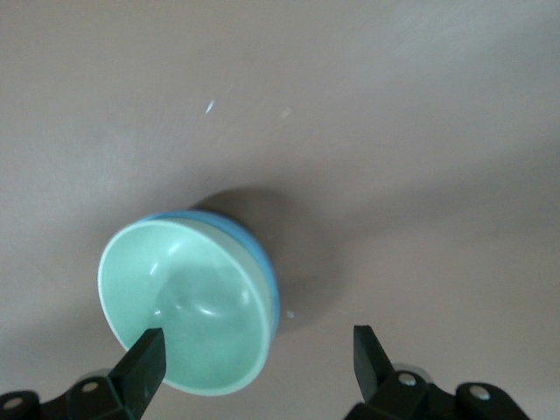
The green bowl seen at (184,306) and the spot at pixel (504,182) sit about 26.4 centimeters from each other.
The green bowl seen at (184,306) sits 27.0 centimeters from the camera.
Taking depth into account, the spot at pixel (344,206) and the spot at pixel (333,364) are 15.3 centimeters apart.
